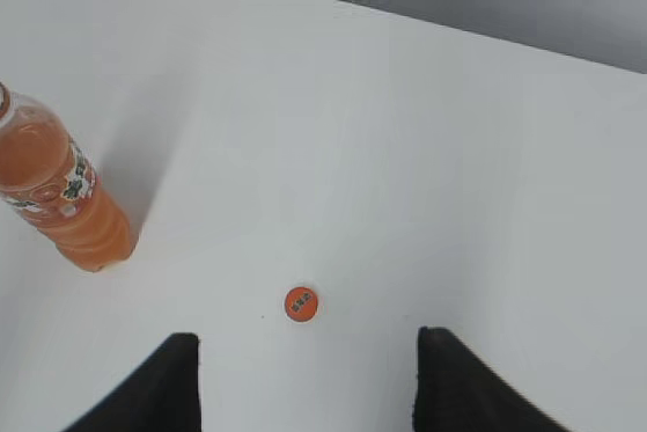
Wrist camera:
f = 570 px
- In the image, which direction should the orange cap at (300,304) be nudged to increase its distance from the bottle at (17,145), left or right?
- Right
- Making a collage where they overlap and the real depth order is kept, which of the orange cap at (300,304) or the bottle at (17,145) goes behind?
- The orange cap
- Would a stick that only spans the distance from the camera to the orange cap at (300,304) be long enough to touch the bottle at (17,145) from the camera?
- Yes
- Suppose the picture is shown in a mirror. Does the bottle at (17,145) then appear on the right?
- Yes
